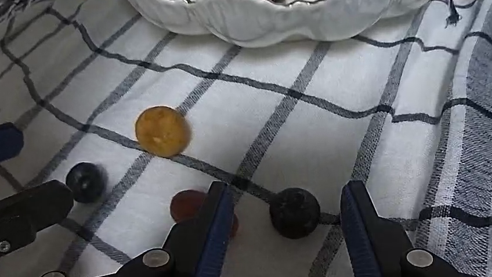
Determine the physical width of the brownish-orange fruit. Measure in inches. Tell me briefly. About 1.2 inches across.
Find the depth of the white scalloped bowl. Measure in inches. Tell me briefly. I'd say 7.1 inches.
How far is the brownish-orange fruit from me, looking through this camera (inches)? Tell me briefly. That's 6.6 inches.
